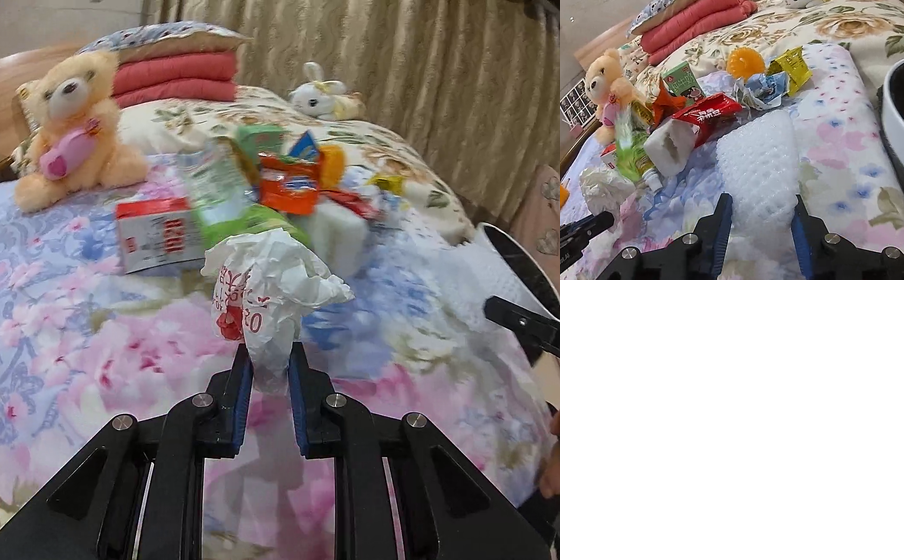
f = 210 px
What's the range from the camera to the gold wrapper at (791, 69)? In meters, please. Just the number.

0.256

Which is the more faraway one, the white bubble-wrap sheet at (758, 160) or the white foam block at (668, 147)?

white foam block

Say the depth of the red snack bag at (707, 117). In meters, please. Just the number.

0.230

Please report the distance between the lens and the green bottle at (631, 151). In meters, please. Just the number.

0.241

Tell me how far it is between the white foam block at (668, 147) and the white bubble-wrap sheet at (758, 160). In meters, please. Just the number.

0.123

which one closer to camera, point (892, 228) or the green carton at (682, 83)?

point (892, 228)

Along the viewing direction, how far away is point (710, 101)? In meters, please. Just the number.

0.245

